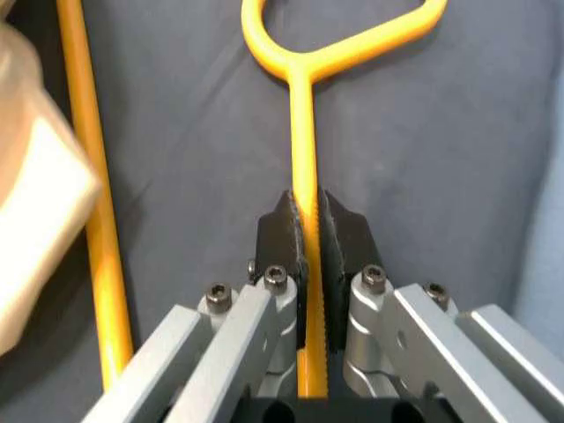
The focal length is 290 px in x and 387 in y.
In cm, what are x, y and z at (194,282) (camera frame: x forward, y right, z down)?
(13.5, -4.0, 2.5)

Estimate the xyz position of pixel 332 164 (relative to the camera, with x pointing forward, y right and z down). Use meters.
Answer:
(0.157, 0.029, -0.019)

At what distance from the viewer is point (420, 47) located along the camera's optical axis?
181mm

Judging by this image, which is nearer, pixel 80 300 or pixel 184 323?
pixel 184 323

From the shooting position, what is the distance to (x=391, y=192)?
0.15 m

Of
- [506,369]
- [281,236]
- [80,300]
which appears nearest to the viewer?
[506,369]

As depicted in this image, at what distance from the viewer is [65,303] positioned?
0.436ft

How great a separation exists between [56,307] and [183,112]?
9.2cm

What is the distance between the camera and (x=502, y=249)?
153mm

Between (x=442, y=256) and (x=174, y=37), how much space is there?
0.17m

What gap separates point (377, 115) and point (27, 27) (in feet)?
0.66

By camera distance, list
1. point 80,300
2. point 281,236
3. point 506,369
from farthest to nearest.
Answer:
point 80,300, point 281,236, point 506,369

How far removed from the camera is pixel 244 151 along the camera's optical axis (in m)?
0.15

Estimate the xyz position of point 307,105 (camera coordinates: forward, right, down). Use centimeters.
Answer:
(15.2, 1.5, -4.2)

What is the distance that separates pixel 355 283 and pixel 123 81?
0.14m

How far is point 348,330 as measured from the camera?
93 millimetres

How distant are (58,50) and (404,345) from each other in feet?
0.66

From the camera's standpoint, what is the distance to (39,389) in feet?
0.41

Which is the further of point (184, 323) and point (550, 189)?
point (550, 189)

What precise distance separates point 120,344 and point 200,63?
0.11 m

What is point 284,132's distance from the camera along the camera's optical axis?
0.522 feet

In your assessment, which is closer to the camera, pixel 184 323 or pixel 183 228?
pixel 184 323

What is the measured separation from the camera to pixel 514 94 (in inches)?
6.96
